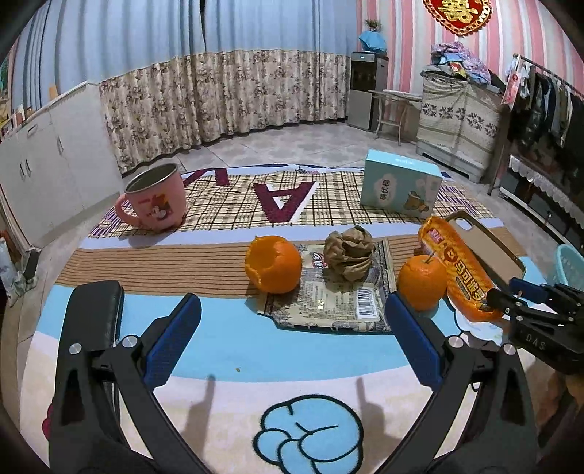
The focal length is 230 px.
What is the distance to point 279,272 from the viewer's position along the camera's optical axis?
0.174 meters

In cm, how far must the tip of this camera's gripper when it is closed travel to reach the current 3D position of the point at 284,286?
5.2

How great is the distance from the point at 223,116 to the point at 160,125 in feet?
2.172

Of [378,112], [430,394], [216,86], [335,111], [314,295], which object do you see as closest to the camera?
[430,394]

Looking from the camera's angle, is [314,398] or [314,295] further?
[314,295]

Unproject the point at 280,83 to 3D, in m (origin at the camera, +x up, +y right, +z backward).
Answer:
(1.651, -0.120, -2.123)

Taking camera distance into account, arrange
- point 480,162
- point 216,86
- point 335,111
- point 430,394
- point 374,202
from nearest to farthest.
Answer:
point 430,394 < point 374,202 < point 480,162 < point 216,86 < point 335,111

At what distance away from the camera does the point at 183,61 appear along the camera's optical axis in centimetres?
141.0

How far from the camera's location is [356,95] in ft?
7.833

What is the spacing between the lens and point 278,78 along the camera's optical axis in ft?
6.792

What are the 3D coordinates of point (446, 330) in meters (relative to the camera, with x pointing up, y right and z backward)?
(-0.090, 0.141, -0.155)

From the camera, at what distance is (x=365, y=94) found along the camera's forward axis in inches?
89.08

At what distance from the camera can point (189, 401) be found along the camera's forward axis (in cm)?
11.6

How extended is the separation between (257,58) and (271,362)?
2541mm

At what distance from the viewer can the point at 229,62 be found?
1.684m

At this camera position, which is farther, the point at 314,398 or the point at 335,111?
the point at 335,111

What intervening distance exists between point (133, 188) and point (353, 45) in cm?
316.0

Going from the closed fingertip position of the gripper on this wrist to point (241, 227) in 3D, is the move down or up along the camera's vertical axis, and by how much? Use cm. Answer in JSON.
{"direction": "up", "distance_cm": 4.0}

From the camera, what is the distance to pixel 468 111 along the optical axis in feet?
4.172

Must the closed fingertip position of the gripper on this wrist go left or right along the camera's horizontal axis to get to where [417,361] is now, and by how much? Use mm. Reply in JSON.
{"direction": "right", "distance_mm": 50}

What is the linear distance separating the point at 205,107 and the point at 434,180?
7.151ft

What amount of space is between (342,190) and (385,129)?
2.510 metres

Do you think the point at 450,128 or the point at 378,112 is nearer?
the point at 450,128

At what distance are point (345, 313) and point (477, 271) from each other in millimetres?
155

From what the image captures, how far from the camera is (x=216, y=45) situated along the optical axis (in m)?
1.499

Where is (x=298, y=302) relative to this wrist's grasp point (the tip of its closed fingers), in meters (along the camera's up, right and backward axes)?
(-0.026, 0.006, -0.058)

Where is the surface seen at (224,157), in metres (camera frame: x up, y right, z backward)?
(0.634, -0.568, -1.788)
